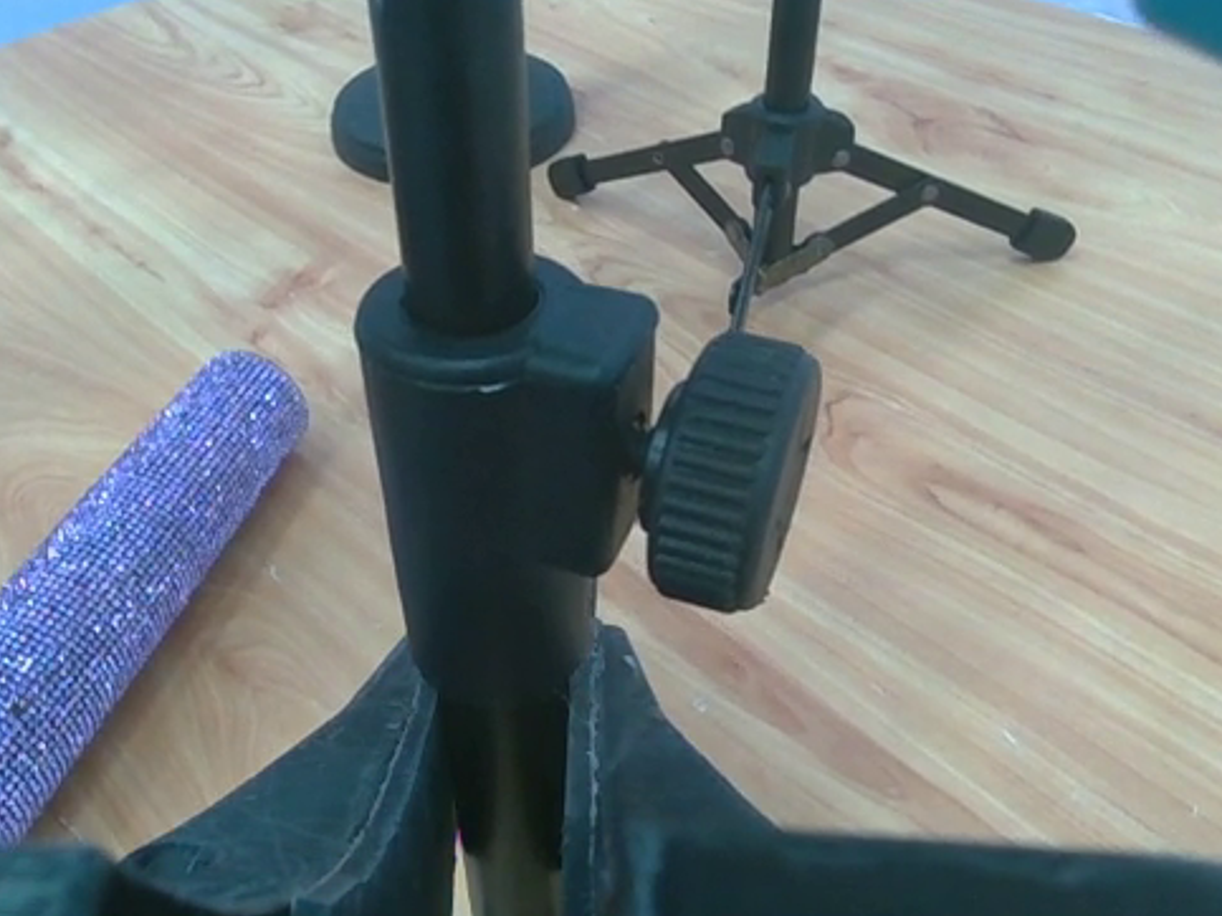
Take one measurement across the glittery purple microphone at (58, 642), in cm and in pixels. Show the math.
Physical span: about 3.7 cm
Edges: (3, 591), (119, 697)
Span in the image = sqrt((119 - 3)^2 + (697 - 591)^2) = 157 px
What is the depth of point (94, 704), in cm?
25.9
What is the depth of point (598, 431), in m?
0.084
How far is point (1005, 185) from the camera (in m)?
0.438
